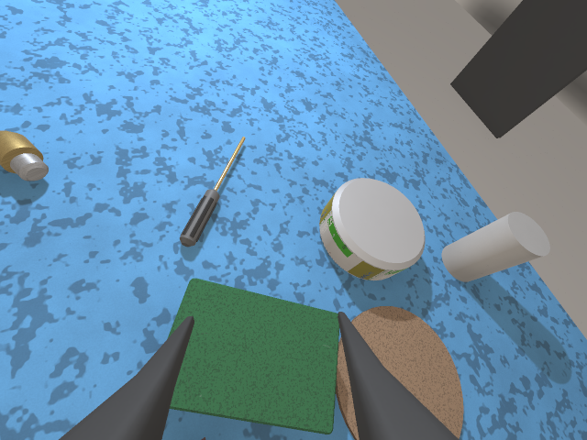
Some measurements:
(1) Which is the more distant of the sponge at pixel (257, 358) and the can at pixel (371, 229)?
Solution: The can.
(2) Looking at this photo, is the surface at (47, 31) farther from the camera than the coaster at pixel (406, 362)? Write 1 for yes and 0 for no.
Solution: 1
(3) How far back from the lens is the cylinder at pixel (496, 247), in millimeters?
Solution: Approximately 211 mm.
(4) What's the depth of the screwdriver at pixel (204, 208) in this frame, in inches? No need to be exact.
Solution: Approximately 8 in.
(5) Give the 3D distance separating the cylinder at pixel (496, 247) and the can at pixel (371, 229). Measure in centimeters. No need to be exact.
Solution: Approximately 10 cm.
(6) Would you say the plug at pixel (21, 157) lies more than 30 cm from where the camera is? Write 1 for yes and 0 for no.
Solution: 0
